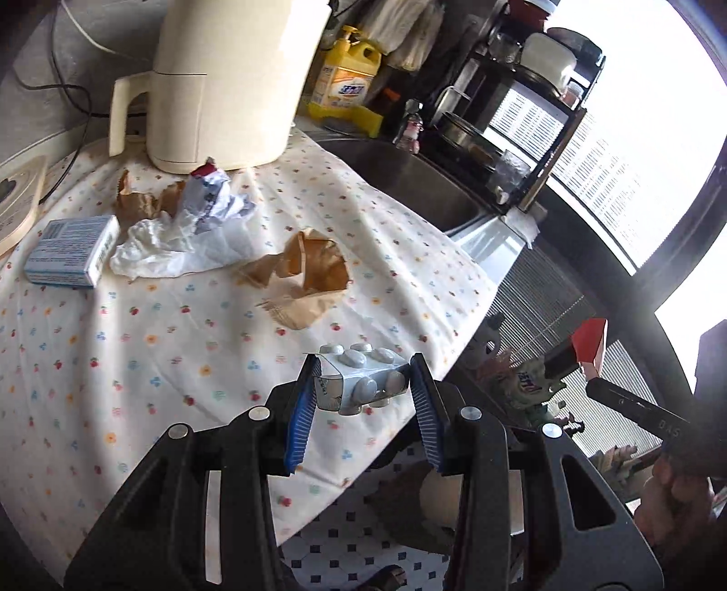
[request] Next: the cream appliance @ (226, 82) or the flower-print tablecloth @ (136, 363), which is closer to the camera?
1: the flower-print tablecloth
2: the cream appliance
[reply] 1: the flower-print tablecloth
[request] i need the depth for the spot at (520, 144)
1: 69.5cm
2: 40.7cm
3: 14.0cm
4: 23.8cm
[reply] 1: 69.5cm
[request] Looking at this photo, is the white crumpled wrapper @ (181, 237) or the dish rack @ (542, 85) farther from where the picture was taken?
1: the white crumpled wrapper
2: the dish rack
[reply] 2: the dish rack
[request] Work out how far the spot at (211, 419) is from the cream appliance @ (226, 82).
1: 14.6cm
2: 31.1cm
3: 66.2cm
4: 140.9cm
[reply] 2: 31.1cm
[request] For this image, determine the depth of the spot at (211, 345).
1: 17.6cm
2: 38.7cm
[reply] 1: 17.6cm
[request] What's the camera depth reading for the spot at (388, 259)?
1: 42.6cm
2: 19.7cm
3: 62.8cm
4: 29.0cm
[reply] 4: 29.0cm
